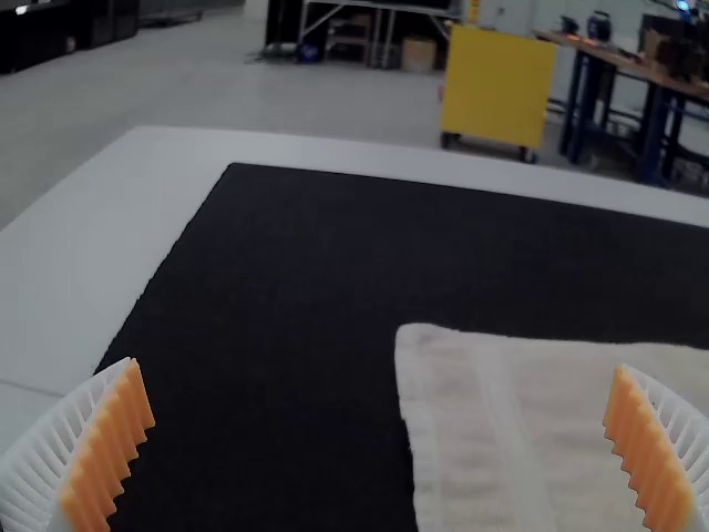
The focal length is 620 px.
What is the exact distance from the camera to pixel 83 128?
4.390m

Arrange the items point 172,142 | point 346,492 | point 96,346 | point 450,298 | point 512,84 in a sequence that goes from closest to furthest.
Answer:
point 346,492
point 96,346
point 450,298
point 172,142
point 512,84

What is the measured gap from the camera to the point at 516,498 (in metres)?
0.359

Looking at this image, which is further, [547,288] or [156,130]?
[156,130]

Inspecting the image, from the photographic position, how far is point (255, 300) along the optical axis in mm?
540

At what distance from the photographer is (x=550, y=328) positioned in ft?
1.849

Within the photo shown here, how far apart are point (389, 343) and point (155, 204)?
40.1cm

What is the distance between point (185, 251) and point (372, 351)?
0.244 meters

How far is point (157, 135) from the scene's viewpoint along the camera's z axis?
1.026m

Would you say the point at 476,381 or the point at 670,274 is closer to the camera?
the point at 476,381

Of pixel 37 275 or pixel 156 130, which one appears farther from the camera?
pixel 156 130

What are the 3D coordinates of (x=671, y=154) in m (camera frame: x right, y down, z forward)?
(2.462, -1.039, 4.564)

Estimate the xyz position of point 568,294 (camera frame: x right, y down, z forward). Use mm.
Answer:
(201, 19, 635)

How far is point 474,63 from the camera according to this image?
4269mm

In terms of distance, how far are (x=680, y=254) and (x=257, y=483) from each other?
71.1 centimetres

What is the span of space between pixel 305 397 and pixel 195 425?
85 millimetres

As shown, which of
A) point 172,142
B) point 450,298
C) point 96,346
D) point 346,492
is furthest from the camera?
point 172,142

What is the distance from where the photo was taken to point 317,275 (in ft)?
1.960

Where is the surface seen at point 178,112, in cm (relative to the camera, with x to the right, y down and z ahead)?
(-180.9, -146.4, 500.7)

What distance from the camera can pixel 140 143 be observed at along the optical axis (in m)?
0.974

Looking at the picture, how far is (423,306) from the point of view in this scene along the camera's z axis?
57.1 centimetres

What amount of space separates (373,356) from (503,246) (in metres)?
0.302

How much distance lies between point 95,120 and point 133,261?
4776 millimetres
